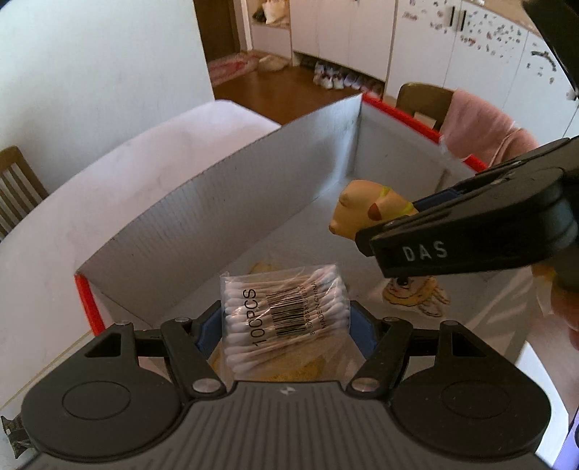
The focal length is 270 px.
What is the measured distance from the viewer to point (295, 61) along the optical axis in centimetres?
217.7

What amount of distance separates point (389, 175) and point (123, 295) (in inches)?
10.44

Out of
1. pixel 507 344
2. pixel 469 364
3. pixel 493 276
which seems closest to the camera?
pixel 469 364

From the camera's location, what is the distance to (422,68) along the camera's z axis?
4.434 feet

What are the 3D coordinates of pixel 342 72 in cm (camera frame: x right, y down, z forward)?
(46.5, -145.4, 194.7)

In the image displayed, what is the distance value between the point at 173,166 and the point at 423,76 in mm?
1812

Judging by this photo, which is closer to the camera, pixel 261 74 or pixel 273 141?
pixel 273 141

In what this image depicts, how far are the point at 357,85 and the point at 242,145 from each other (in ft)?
6.653

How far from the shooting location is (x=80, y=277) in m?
0.130

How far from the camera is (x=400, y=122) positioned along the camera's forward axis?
0.203m

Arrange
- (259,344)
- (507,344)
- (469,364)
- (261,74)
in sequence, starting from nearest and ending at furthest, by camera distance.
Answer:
(469,364) < (259,344) < (507,344) < (261,74)

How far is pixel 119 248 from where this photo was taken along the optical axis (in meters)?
0.146

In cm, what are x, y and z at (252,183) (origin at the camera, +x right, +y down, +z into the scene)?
(-2.7, -4.2, 19.1)

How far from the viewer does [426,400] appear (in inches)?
1.92

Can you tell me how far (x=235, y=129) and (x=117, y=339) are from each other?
35.1 cm

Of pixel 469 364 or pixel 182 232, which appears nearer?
pixel 469 364

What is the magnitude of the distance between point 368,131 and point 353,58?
6.763ft

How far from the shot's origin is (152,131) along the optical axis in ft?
1.280

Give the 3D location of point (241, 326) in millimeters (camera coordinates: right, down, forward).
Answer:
(-22, 39, 118)

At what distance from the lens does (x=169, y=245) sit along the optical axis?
17.5 centimetres

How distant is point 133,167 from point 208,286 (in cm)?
24.8

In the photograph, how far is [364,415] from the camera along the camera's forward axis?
48 millimetres

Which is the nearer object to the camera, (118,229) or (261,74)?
(118,229)
